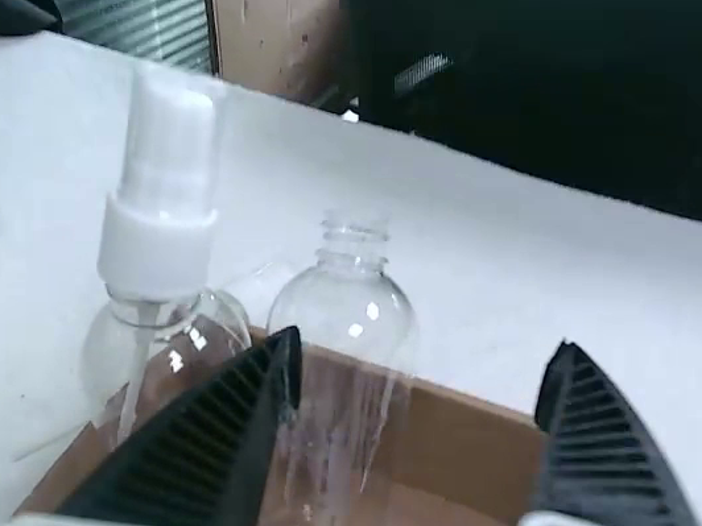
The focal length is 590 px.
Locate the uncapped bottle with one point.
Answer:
[349, 303]

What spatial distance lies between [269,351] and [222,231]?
21.2cm

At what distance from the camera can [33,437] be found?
22.2cm

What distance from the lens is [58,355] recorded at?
9.96 inches

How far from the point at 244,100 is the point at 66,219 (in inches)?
6.70

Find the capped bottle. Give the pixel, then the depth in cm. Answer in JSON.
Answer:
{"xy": [159, 330], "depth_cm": 12.5}

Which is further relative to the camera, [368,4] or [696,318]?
[368,4]

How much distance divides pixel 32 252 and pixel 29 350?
0.223 feet

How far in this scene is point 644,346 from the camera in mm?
282

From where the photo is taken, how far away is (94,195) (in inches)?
13.44

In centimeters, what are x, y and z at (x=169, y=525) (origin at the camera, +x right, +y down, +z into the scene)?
(-2.5, 3.6, 8.1)

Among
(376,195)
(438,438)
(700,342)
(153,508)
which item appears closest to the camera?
(153,508)

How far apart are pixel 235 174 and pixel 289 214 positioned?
53 millimetres

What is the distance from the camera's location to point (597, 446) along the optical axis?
0.300ft

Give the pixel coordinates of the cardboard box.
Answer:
(467, 429)

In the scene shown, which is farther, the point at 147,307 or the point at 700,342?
the point at 700,342

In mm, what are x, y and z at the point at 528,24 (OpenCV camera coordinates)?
(120, -162, 413)

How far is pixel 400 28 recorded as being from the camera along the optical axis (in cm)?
47.4

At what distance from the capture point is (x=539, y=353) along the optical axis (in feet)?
0.895

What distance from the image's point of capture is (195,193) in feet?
0.376
